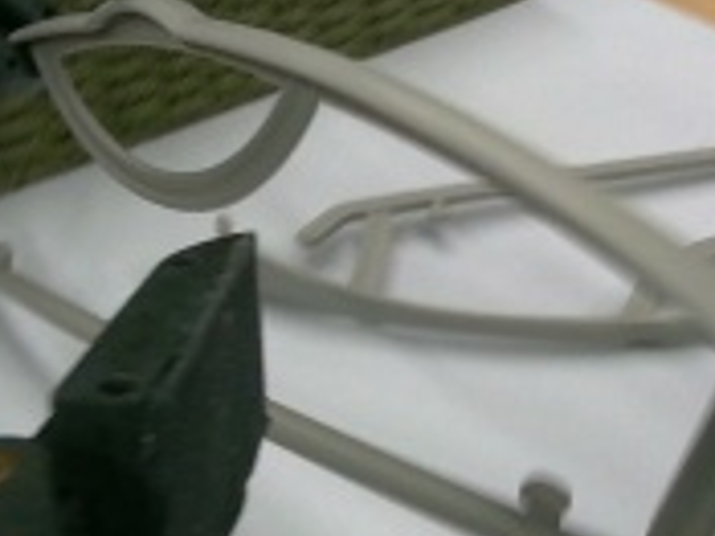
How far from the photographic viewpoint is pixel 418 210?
1.239 ft

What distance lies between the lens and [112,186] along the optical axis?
0.424 m

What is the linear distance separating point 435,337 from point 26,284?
0.169m

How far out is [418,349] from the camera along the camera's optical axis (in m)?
0.331

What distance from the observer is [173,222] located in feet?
1.312

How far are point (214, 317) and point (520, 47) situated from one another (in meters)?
0.436

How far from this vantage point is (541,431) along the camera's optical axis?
0.980ft

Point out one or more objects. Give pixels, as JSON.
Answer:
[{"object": "hanger", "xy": [447, 137]}]

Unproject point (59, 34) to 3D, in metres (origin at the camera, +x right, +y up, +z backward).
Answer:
(-0.086, 0.068, -0.262)

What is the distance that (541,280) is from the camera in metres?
0.352

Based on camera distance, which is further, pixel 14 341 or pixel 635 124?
pixel 635 124

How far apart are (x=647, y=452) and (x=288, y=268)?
148 mm

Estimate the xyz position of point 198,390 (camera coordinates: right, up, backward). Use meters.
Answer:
(-0.014, -0.011, -0.079)

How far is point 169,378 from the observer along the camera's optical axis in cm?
7.4

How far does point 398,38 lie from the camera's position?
494 millimetres

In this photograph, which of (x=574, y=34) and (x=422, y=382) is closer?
(x=422, y=382)

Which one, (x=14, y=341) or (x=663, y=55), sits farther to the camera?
(x=663, y=55)
